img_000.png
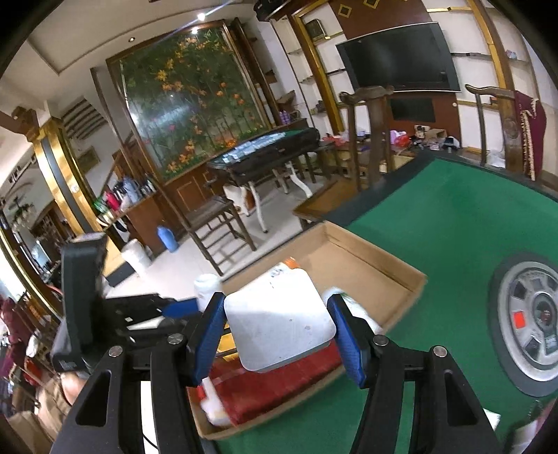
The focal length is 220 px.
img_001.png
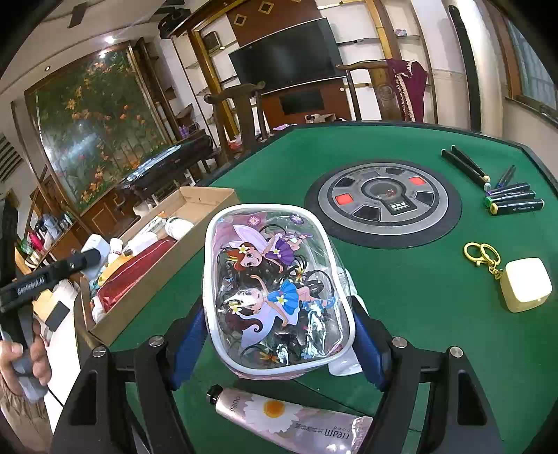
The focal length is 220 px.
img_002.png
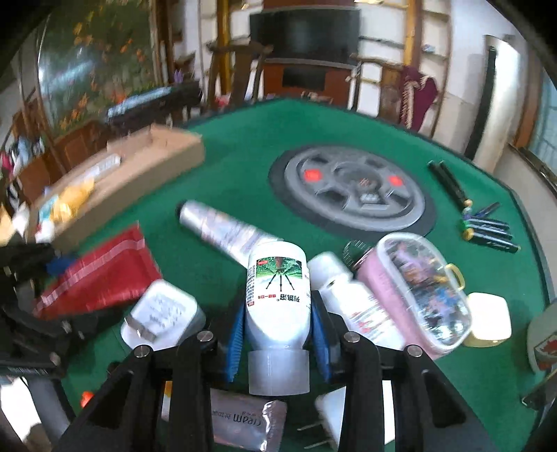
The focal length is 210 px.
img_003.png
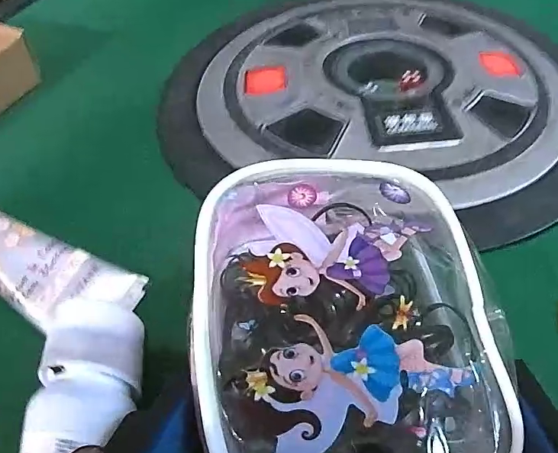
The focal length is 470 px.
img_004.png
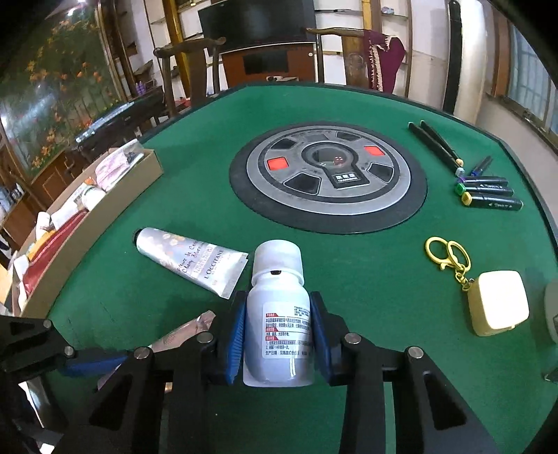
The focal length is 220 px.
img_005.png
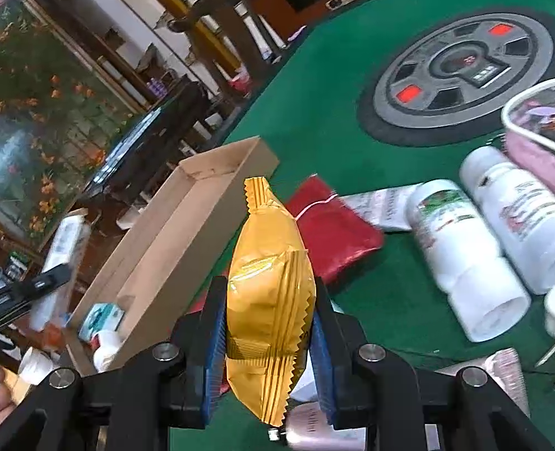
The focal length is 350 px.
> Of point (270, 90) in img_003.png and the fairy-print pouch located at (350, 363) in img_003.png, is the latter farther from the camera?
No.
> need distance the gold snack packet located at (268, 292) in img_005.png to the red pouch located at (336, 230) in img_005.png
That's roughly 10.9cm.
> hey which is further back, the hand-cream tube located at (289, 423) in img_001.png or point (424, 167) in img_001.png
I'd go with point (424, 167) in img_001.png.
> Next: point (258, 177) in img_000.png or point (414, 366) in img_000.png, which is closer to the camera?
Point (414, 366) in img_000.png is closer.
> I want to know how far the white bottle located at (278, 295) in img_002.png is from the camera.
The camera is 9.7cm from the white bottle located at (278, 295) in img_002.png.
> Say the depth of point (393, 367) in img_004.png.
Point (393, 367) in img_004.png sits about 6.3cm away.
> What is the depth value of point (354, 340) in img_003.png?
Depth: 10.1cm.
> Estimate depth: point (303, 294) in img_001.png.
Point (303, 294) in img_001.png sits about 10.4cm away.
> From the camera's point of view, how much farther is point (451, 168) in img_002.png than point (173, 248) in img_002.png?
15.2cm more distance.
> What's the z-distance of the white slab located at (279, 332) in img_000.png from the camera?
10.0cm, roughly.
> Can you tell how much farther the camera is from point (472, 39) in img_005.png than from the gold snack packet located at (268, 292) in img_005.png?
Close to 16.7cm.
